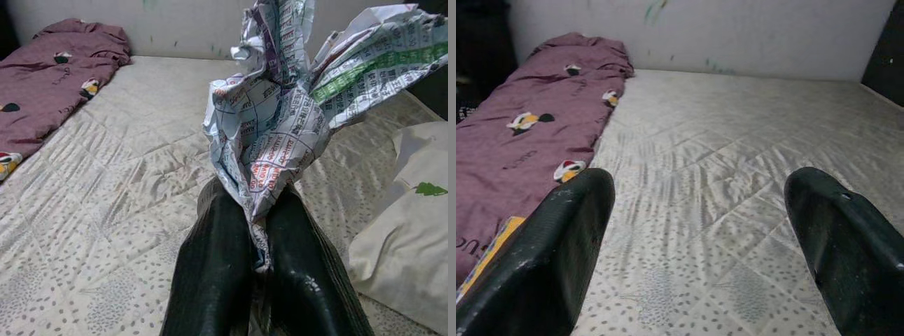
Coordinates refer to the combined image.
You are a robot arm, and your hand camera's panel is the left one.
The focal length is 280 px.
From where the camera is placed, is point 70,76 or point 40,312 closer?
point 40,312

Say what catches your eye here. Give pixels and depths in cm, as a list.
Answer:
- crumpled printed paper (280, 126): 8.0 cm

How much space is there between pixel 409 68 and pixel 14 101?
1.148 meters

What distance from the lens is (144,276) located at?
19.19 inches

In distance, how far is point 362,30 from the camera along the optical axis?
0.076 metres

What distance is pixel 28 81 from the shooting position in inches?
41.38

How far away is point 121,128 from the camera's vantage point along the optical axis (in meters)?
0.873

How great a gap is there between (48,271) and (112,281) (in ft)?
0.375

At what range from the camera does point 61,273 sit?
0.485 meters

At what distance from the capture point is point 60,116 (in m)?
0.890

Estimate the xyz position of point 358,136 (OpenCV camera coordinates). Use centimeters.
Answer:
(42.6, -9.6, 89.6)

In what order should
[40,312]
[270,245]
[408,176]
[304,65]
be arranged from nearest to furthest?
1. [270,245]
2. [304,65]
3. [40,312]
4. [408,176]

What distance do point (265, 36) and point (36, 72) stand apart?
4.285 feet

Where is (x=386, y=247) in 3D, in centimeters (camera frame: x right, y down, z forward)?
(25.1, 12.5, 43.7)

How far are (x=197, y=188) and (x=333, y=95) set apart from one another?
1.982 ft

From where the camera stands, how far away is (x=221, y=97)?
0.257 feet

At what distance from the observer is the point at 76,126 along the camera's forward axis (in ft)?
2.866

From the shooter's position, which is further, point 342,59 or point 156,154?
point 156,154
